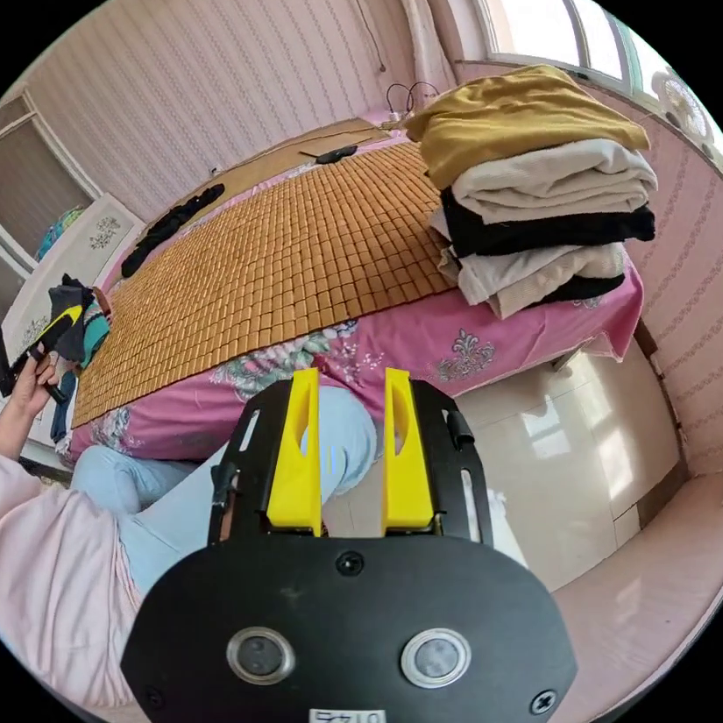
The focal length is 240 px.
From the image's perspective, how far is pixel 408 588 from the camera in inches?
1.46

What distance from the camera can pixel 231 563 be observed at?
38 millimetres

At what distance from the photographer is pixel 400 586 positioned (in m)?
0.037

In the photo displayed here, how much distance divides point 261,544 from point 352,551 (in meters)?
0.021

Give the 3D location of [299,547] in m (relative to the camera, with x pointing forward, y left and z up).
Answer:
(0.044, 0.014, -0.041)

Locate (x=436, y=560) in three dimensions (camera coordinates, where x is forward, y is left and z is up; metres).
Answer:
(0.042, -0.017, -0.043)

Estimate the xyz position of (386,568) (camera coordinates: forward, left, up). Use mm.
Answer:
(41, -6, -44)

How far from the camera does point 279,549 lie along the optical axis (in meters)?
0.043

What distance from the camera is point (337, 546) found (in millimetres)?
45

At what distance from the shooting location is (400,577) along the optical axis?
0.039 m

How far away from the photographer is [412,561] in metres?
0.042

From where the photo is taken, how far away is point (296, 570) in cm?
3.9

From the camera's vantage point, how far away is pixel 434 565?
4.1 cm
